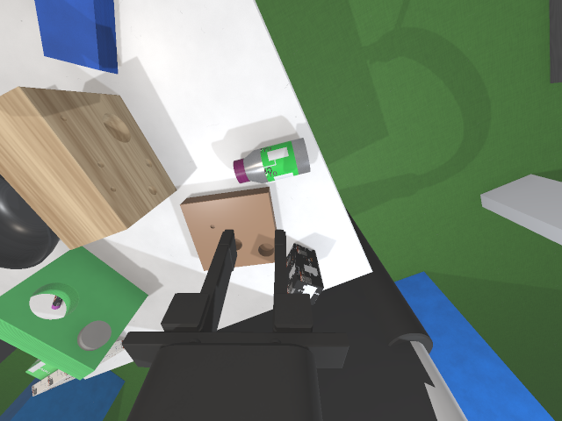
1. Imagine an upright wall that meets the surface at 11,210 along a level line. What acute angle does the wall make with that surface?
85°
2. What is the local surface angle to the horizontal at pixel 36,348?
0°
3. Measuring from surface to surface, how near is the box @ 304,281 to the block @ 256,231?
0.012 meters
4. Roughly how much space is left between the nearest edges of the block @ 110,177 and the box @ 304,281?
0.191 meters
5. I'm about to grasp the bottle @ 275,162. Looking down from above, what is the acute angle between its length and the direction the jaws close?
14°
